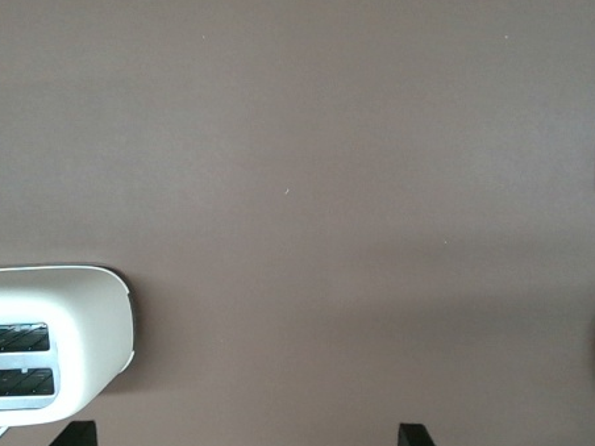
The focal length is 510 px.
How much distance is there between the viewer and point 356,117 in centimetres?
60.1

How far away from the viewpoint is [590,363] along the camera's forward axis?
0.625m

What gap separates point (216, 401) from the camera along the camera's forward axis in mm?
607

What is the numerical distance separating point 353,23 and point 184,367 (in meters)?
0.449

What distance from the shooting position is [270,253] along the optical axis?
0.603m

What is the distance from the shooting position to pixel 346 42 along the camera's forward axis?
0.597 metres

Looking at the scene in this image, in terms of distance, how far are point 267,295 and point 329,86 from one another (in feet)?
0.831

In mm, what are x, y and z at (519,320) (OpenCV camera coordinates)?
(269, 119, 619)

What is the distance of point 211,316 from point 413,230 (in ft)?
0.858

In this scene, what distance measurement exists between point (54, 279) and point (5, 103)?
8.90 inches

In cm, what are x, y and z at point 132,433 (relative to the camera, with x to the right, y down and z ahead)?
(-20.4, 26.0, 60.5)

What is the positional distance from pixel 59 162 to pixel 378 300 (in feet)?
1.340

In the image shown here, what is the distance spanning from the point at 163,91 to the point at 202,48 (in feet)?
0.215

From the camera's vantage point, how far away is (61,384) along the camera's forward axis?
0.436 metres

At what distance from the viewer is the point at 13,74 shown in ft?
1.914

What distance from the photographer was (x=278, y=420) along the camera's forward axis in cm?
61.1

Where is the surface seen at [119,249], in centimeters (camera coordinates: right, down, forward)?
(-21.1, 3.2, 59.6)

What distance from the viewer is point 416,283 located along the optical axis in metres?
0.611
